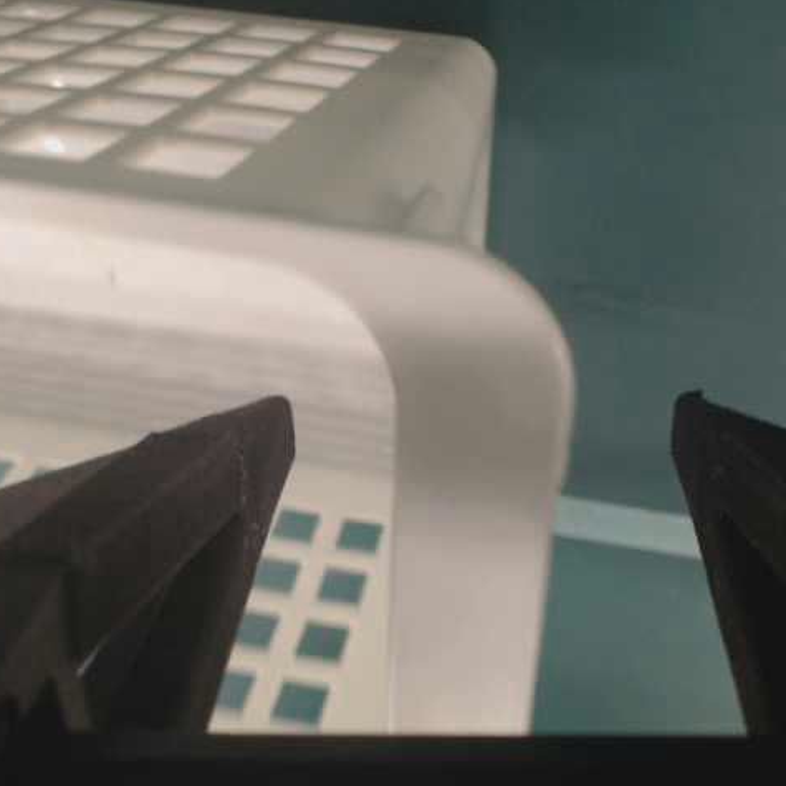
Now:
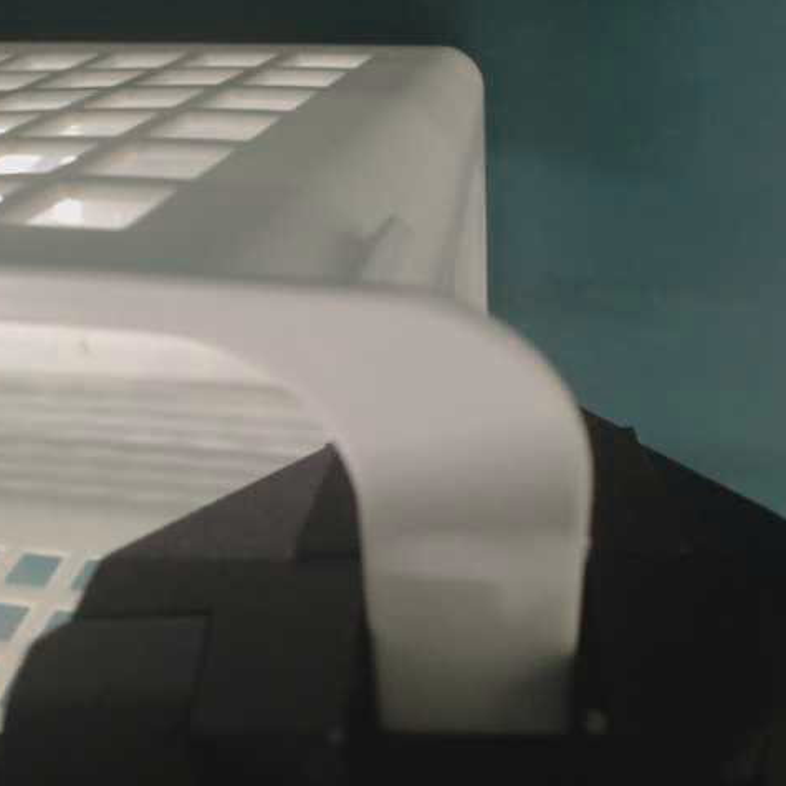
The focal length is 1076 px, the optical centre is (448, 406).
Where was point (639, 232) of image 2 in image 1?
[622, 252]
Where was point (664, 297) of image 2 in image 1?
[638, 312]
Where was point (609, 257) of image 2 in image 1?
[594, 271]
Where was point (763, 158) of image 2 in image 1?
[738, 198]
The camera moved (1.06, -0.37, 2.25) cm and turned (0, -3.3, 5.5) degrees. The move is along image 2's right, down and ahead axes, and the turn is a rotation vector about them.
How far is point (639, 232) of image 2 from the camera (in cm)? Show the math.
In image 1: (622, 252)
Lens distortion: small
With the camera's turn undone = (622, 252) rotated by (0, 3.3, -5.5) degrees = (670, 231)
Shift in x = 670 − 639 = 31 px
Pixels from centre = 670 − 448 = 222 px
Depth = (focal length × move right − pixels from centre × move ahead) ÷ shift = (1076 × 1.06 − 222 × 2.25) ÷ 31 = (1140.56 − 499.5) ÷ 31 = 641.06 ÷ 31 = 20.7 cm
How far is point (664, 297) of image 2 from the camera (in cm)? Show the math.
In image 1: (638, 312)
Lens distortion: small
With the camera's turn undone = (638, 312) rotated by (0, 3.3, -5.5) degrees = (692, 290)
Shift in x = 692 − 664 = 28 px
Pixels from centre = 692 − 448 = 244 px
Depth = (focal length × move right − pixels from centre × move ahead) ÷ shift = (1076 × 1.06 − 244 × 2.25) ÷ 28 = (1140.56 − 549) ÷ 28 = 591.56 ÷ 28 = 21.1 cm
